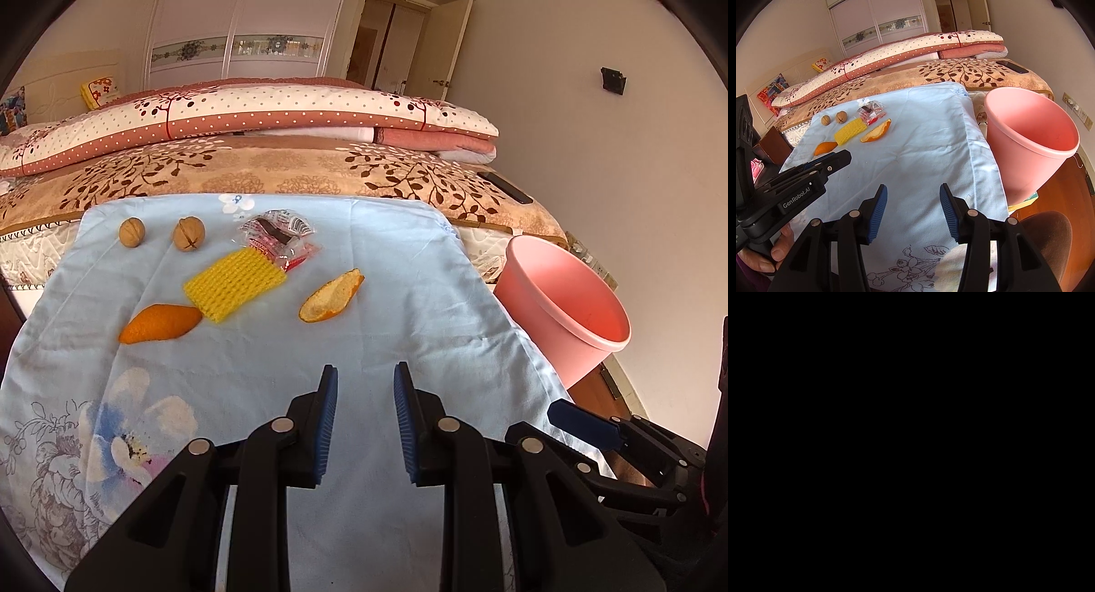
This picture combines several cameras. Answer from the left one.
Depth-wise, of the light blue cloth near x=282, y=364 and the spot at pixel x=159, y=452, the nearer is the spot at pixel x=159, y=452.
The estimated depth of the leaf-patterned blanket near x=319, y=169 from the camera is 17 in.
Depth-wise, of the pink bin near x=574, y=305 and the spot at pixel x=303, y=288, the nearer is the spot at pixel x=303, y=288.
The spot at pixel x=214, y=450 and the spot at pixel x=392, y=85 differ in depth, and the closer of them is the spot at pixel x=214, y=450.
